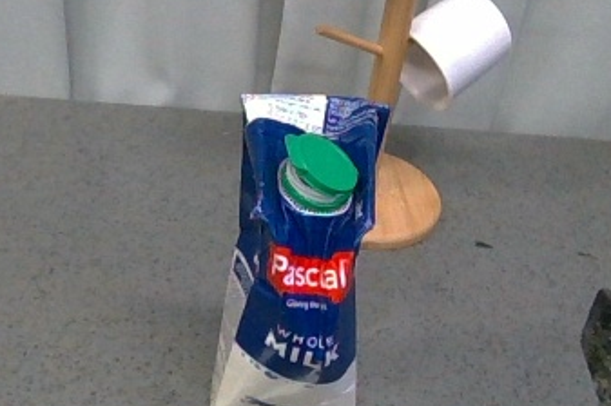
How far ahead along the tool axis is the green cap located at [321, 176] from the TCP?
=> roughly 17.3cm
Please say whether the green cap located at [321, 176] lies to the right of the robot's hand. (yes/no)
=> yes
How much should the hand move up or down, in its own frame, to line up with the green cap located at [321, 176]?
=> 7.4cm down
